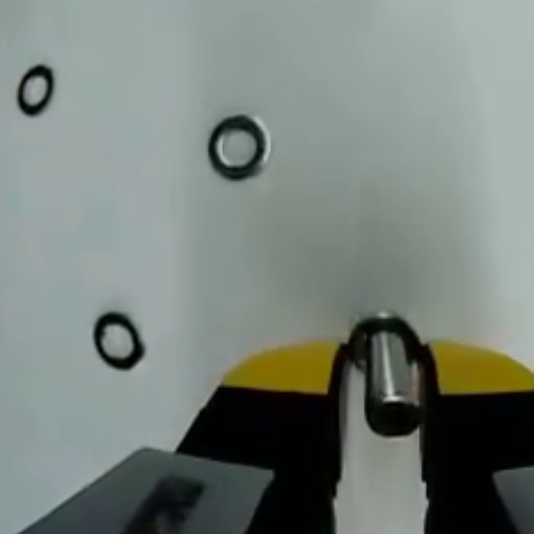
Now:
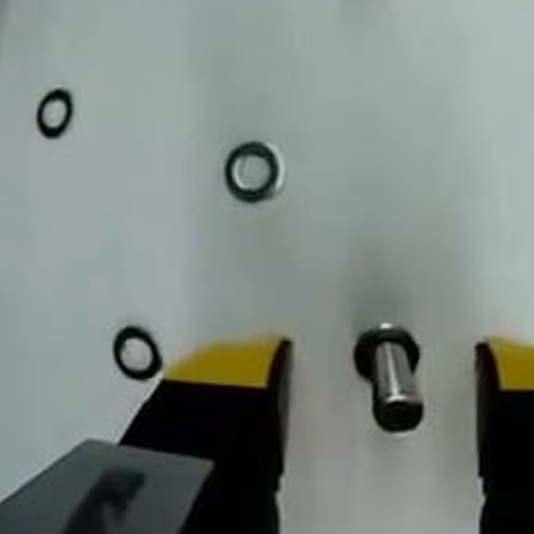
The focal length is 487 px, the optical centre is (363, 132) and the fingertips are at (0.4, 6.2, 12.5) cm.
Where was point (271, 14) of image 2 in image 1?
out of view
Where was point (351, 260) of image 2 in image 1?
[342, 241]
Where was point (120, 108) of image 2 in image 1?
[105, 83]
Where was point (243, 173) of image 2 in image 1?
[227, 149]
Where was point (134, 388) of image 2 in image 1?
[114, 377]
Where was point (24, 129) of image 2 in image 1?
[6, 106]
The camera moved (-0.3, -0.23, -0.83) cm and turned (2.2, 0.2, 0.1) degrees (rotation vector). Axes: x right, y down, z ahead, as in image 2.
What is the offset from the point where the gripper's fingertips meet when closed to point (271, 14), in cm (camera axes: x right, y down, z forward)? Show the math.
In image 1: out of view, so can't triangulate
Depth by eye ≈ 16.6 cm
Right of the camera = (x - centre x) × depth / focal length = (271 - 363) × 16.6 / 487 = -3.1 cm
Down from the camera = (y - centre y) × depth / focal length = (14 - 132) × 16.6 / 487 = -4.0 cm
Offset = (right, down, depth) - fingertips = (-3.1, -4.0, 16.6) - (0.4, 6.2, 12.5) = (-3.5, -10.2, 4.1) cm
Between the fingers? no
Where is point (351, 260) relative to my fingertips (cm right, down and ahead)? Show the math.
In image 1: (342, 241)
Lens distortion: small
With the camera's turn undone = (342, 241) rotated by (-2.2, -0.2, -0.1) degrees = (340, 261)
Shift in x = 340 - 351 = -11 px
Pixels from centre = 340 - 363 = -23 px
Depth = (focal length × move right - pixels from centre × move ahead) / shift = (487 × (-0.3) - (-23) × (-0.83)) / (-11) = (-146.1 - 19.09) / (-11) = -165.19 / (-11) = 15.0 cm
Right of the camera = (x - centre x) × depth / focal length = (351 - 363) × 15.0 / 487 = -0.4 cm
Down from the camera = (y - centre y) × depth / focal length = (260 - 132) × 15.0 / 487 = 3.9 cm
Offset = (right, down, depth) - fingertips = (-0.4, 3.9, 15.0) - (0.4, 6.2, 12.5) = (-0.8, -2.3, 2.5) cm
Between the fingers? no
